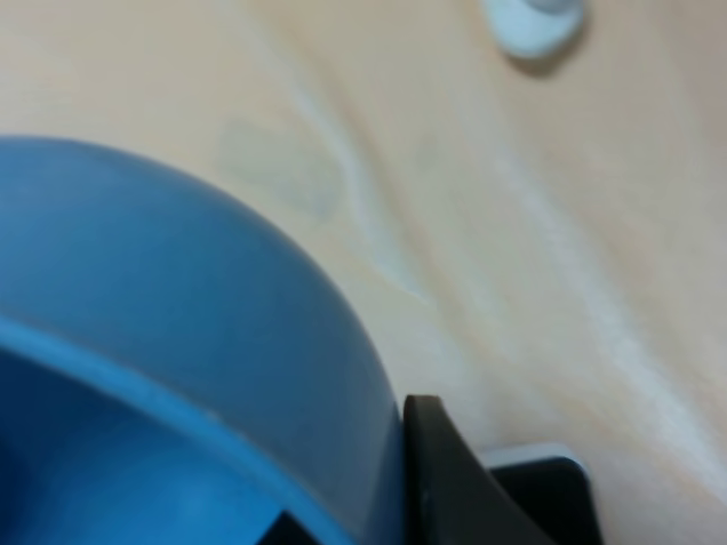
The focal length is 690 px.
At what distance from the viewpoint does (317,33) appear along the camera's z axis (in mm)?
354

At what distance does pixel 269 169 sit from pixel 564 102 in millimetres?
151

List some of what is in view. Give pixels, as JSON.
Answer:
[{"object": "bowl", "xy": [170, 342]}]

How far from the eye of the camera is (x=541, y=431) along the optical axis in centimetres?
35.4

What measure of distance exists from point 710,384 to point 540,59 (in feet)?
0.591

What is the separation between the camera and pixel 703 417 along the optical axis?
0.346 m

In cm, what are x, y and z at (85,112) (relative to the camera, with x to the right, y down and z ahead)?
(-14.6, -8.4, 36.9)

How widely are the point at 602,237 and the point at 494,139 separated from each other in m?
0.072

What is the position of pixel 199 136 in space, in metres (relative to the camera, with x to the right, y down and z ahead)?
(-0.085, -0.071, 0.363)

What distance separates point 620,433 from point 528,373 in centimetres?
25.3

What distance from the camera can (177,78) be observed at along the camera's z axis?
36.3 cm

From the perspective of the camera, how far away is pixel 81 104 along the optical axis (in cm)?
36.9

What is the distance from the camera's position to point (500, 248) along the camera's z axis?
0.351 m

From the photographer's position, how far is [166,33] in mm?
362

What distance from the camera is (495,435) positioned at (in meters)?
0.356
